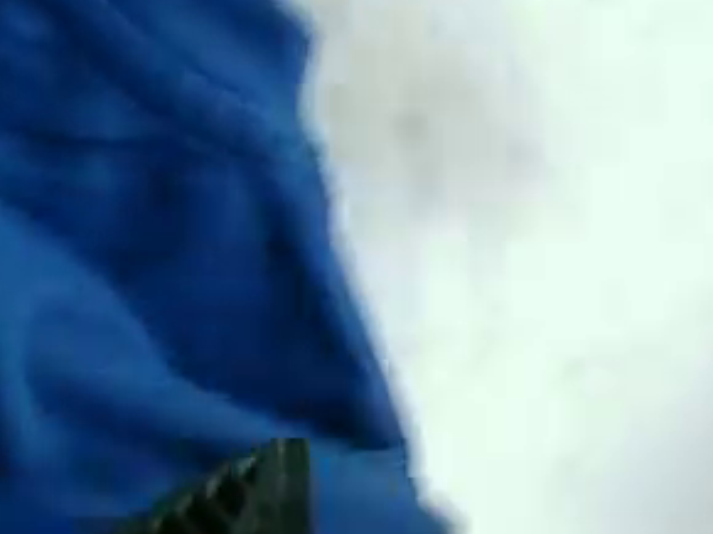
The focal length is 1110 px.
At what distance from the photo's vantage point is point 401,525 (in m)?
0.156

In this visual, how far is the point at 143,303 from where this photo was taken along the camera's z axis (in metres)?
0.157

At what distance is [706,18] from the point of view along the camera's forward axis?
171 millimetres

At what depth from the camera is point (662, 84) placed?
17.1cm

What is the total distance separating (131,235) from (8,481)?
0.124 feet

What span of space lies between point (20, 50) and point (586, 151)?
0.084 m

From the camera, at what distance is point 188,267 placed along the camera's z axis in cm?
15.8

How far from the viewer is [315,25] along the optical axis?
16.4 centimetres

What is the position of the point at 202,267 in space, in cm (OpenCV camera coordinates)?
(-2.2, 0.0, 15.9)

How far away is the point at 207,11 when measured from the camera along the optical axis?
157 mm

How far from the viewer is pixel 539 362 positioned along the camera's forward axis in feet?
0.567

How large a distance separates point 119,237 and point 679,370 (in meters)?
0.089

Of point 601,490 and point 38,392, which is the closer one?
point 38,392

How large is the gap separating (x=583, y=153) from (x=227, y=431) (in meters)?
0.069

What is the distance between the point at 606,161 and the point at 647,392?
0.037m

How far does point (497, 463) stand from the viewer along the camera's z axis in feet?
0.569

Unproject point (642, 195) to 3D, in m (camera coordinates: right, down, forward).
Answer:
(0.045, -0.011, 0.172)

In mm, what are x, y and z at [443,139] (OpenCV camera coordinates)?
(13, -19, 168)

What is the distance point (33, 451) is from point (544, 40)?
9.5cm
